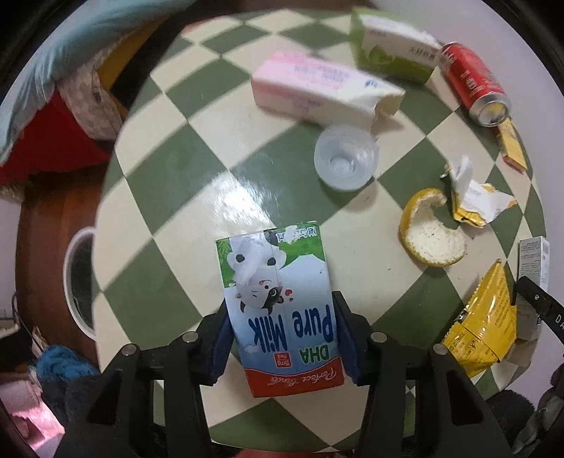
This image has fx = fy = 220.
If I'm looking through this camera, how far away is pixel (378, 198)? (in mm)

170 millimetres

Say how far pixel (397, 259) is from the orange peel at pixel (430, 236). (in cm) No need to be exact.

4 centimetres

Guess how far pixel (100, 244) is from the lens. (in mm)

179 millimetres

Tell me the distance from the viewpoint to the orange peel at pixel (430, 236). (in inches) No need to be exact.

6 inches

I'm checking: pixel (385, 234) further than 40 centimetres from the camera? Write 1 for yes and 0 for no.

0

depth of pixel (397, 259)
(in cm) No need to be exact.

16 centimetres

